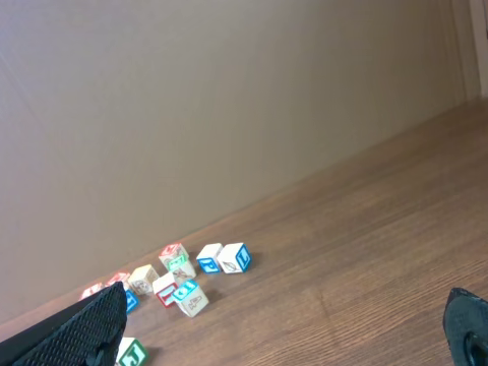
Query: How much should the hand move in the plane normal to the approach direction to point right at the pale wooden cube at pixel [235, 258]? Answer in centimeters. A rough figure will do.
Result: Go 7 centimeters left and 21 centimeters down.
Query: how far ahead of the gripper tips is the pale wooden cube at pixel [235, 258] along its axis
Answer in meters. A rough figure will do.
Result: I'd say 0.29 meters.
